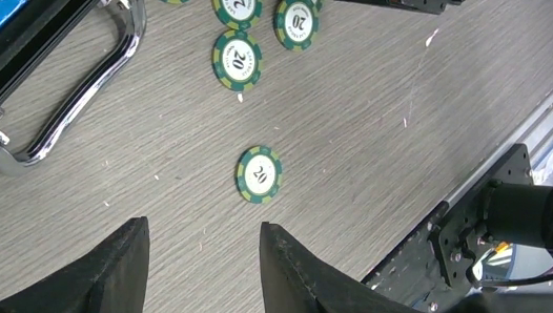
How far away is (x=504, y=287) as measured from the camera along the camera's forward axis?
22.07 inches

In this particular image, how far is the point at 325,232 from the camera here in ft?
1.203

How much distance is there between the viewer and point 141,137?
260mm

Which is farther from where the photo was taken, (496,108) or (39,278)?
(496,108)

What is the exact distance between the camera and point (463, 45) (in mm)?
494

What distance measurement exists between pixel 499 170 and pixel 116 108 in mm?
438

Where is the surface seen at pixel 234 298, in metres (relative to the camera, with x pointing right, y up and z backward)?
(-0.029, -0.098, -0.309)

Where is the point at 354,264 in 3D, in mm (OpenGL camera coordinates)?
(64, -91, -393)

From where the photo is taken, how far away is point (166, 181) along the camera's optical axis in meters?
0.271

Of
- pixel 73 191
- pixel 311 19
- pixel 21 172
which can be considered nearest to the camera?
pixel 21 172

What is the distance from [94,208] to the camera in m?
0.241

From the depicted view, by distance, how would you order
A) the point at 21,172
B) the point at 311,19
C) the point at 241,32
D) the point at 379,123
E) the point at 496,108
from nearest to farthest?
the point at 21,172
the point at 241,32
the point at 311,19
the point at 379,123
the point at 496,108

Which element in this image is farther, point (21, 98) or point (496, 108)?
point (496, 108)

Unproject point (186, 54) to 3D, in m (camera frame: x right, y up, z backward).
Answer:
(-0.056, 0.063, -0.279)

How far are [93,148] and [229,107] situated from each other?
9.7 centimetres

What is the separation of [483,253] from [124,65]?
1.436ft

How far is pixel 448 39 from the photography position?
0.476m

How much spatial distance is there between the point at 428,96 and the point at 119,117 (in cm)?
31.1

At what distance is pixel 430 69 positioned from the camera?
1.496 feet

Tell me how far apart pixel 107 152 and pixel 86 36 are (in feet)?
0.212

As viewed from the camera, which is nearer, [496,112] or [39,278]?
[39,278]

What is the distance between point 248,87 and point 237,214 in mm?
86

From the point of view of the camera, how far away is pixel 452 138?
0.486 m
